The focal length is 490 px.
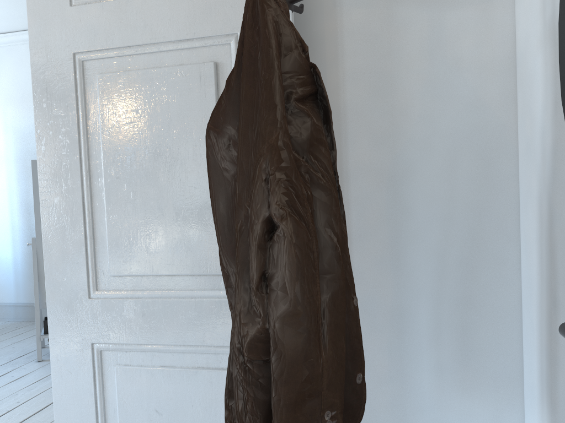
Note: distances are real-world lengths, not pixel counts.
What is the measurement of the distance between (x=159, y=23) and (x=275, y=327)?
815 mm

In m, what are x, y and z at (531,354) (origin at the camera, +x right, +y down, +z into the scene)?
(0.52, 0.28, 1.03)

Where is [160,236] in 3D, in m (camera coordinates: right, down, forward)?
(-0.29, 0.04, 1.17)

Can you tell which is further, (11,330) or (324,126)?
(11,330)

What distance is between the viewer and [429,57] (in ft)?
3.60

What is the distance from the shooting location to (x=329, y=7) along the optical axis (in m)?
1.14

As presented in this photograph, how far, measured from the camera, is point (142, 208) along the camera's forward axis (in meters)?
1.18

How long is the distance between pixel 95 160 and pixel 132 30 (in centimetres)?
32

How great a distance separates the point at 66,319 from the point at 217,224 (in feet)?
2.14

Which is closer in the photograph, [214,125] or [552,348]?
[214,125]

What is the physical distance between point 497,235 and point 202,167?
682mm

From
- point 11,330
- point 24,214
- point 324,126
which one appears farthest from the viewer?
point 24,214

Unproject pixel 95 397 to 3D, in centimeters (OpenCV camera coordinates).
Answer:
(-47, 45, 123)

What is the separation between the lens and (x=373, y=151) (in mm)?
1134

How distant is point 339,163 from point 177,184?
0.38 metres

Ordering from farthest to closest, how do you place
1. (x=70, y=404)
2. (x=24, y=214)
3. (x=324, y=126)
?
(x=24, y=214), (x=70, y=404), (x=324, y=126)

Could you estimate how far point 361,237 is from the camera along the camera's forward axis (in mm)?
1151

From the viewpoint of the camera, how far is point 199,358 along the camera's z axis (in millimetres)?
1171

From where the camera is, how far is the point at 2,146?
4874 mm

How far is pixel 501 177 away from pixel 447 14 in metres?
0.38

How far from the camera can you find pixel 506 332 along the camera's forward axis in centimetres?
109

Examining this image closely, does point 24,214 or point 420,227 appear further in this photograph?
point 24,214

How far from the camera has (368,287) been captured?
115cm
